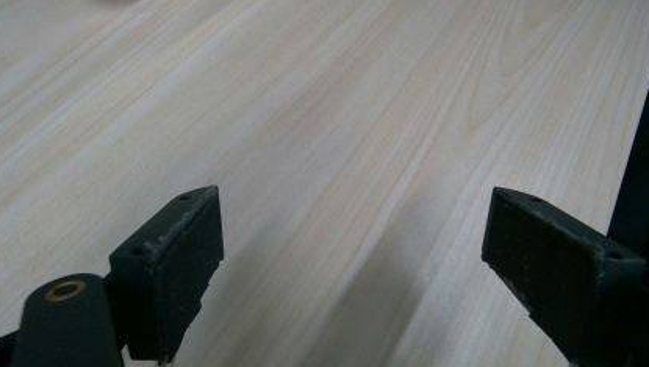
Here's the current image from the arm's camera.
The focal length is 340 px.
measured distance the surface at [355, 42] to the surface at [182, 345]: 14.5 centimetres
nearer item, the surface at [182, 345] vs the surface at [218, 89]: the surface at [182, 345]
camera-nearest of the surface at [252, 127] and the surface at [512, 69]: the surface at [252, 127]
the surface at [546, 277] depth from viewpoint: 7.3 centimetres
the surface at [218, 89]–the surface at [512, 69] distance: 14.2 centimetres
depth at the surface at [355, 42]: 16.3 centimetres
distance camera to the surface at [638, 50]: 18.6 centimetres
